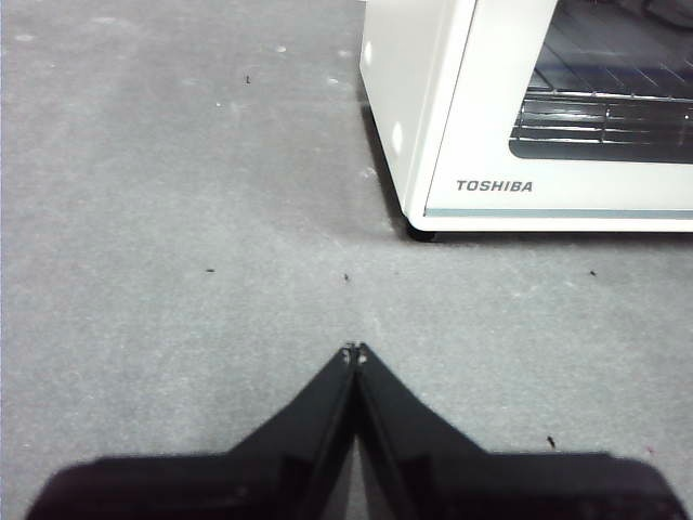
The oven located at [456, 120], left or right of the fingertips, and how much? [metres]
0.044 m to the right.
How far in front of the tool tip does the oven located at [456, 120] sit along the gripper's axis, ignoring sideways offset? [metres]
Estimated 0.123 m.
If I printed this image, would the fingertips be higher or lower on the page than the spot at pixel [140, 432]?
The fingertips are higher in the image.
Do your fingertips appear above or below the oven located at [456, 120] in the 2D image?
In the 2D image, the fingertips are below the oven located at [456, 120].
